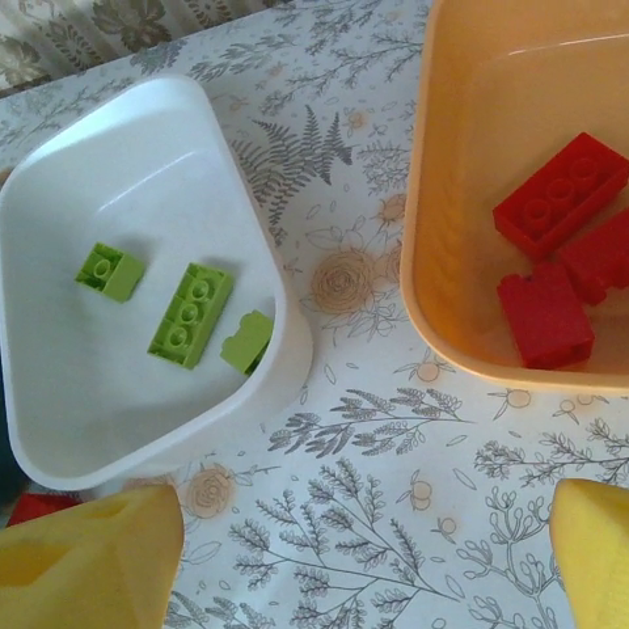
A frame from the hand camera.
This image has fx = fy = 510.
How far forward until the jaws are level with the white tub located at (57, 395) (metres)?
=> About 0.178 metres
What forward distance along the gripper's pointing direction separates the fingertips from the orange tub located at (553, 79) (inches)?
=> About 10.7 inches
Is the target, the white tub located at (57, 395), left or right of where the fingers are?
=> Left
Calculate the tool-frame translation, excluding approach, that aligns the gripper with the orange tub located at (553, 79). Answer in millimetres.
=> 119 millimetres to the right, then 71 millimetres up
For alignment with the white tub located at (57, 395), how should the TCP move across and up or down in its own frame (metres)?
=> 0.175 metres to the left, then 0.095 metres down
